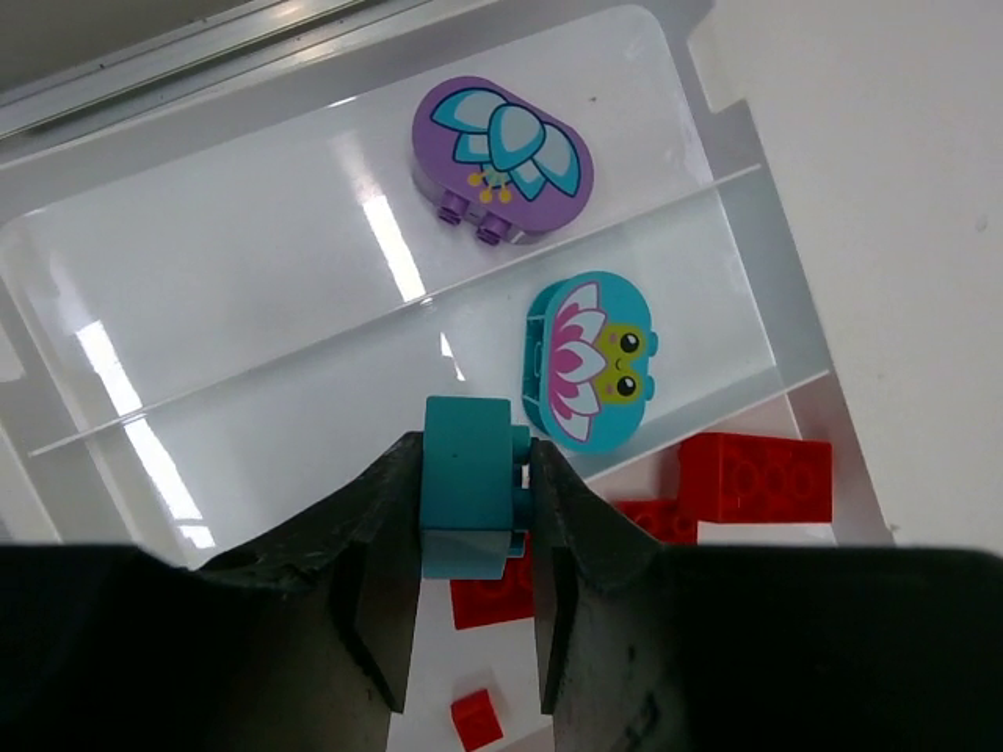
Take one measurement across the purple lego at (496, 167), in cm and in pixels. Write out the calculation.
Physical size ~ 6.1 cm
Edge pixels: (414, 121), (578, 213)
Size in the image = sqrt((578 - 414)**2 + (213 - 121)**2) = 188 px
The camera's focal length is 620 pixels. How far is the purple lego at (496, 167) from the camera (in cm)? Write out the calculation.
Depth = focal length * physical size / size in the image = 620 * 6.1 / 188 = 20.1 cm
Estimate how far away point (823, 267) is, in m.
0.262
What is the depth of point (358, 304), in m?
0.227
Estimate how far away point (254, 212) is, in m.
0.219
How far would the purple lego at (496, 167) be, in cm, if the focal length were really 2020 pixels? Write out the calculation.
Depth = focal length * physical size / size in the image = 2020 * 6.1 / 188 = 65.5 cm
